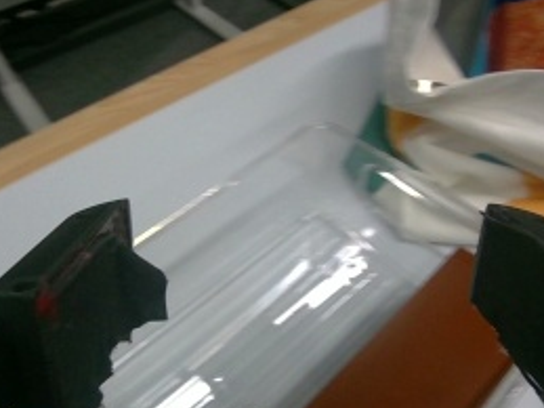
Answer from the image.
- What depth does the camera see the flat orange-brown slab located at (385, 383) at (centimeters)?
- Roughly 17.9 cm from the viewpoint.
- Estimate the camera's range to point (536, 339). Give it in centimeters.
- That's 7.9 cm.
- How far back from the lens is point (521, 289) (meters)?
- 0.082 m.
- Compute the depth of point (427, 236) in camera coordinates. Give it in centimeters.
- Looks like 29.2 cm.
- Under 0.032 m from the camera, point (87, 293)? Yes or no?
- No.
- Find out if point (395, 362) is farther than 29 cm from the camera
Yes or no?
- No.
